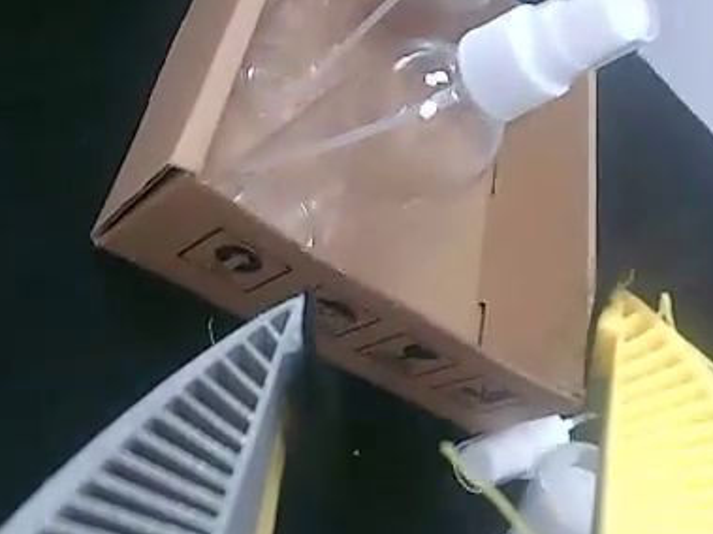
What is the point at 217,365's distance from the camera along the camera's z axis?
11.1 centimetres

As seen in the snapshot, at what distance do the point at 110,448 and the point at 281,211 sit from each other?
194mm

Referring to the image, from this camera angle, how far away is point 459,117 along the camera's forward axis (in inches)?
8.08

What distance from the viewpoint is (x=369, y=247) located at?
12.05 inches

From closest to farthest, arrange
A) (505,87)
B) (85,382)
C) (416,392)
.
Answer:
(505,87)
(85,382)
(416,392)

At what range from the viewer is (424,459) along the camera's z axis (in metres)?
0.290

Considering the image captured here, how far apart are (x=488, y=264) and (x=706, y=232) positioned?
21.5 centimetres

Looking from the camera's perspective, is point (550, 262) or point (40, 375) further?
point (550, 262)

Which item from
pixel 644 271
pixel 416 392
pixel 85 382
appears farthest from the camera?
pixel 644 271

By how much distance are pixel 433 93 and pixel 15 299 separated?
11.8 cm

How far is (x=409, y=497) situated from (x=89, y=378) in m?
0.110

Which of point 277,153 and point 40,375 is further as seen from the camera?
point 277,153

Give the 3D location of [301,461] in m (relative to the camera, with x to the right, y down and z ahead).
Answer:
(-0.016, 0.057, 0.261)

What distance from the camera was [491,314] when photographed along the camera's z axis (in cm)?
32.4

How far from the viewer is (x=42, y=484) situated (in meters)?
0.213

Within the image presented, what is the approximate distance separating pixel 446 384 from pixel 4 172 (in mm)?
141

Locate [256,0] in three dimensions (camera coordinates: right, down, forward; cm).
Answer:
(-2.8, -7.6, 24.1)

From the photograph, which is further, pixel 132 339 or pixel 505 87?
pixel 132 339

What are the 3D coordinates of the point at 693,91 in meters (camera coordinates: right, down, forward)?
(0.455, -0.237, 1.116)

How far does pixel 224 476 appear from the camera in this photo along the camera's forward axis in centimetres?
9.6

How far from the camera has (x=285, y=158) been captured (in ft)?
0.968

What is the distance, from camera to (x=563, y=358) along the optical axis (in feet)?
0.934

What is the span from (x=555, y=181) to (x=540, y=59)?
15.4 cm
